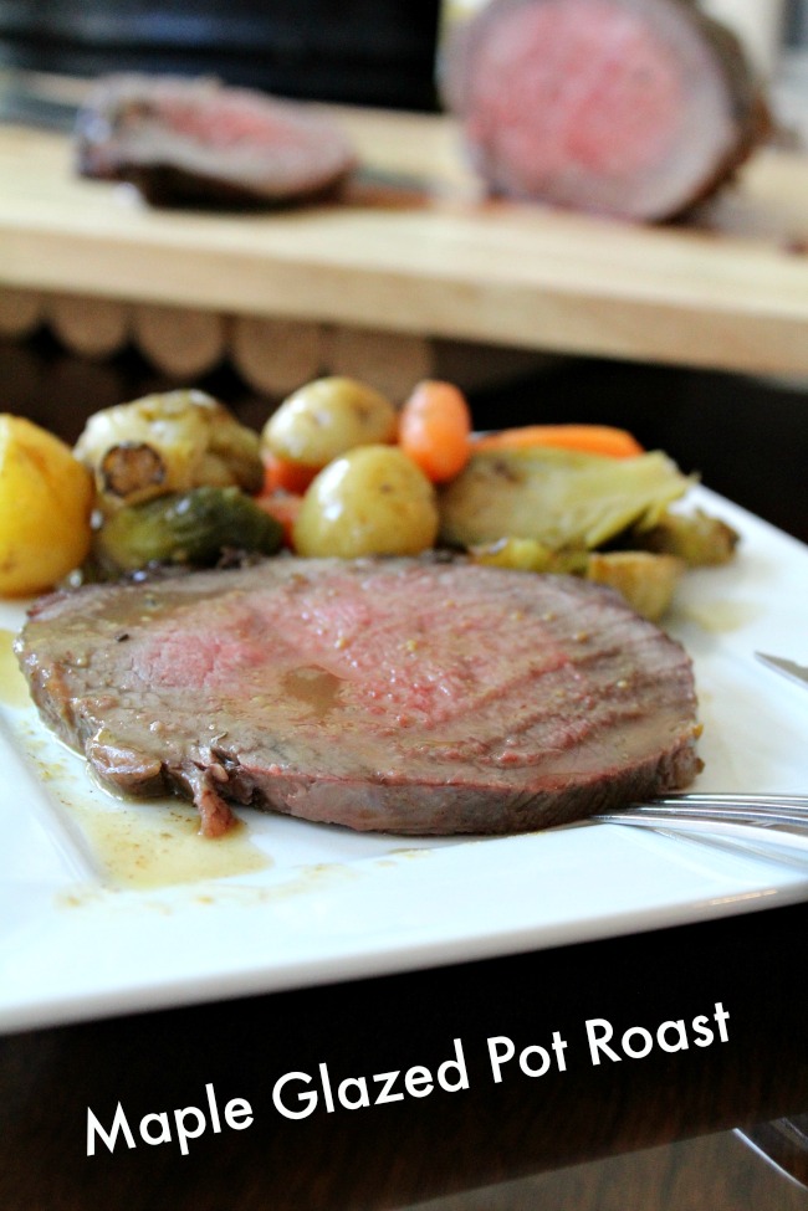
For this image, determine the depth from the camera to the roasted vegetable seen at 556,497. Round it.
approx. 46 centimeters
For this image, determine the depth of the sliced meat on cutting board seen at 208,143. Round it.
approx. 71 centimeters
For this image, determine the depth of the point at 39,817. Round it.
approx. 35 centimeters
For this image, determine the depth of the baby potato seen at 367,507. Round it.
approx. 44 centimeters
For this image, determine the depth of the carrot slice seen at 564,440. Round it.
approx. 49 centimeters
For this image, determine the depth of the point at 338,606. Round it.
approx. 40 centimeters
